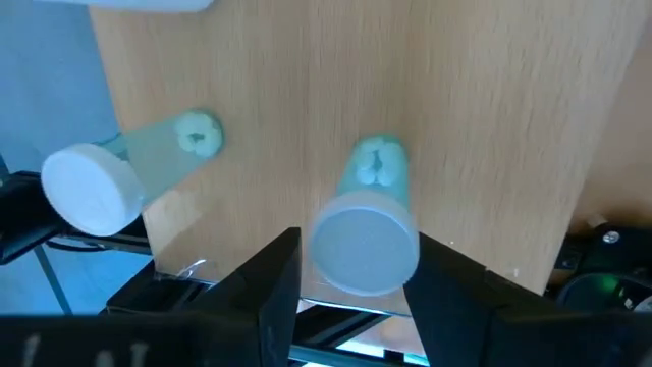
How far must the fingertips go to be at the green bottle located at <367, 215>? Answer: roughly 0.034 meters
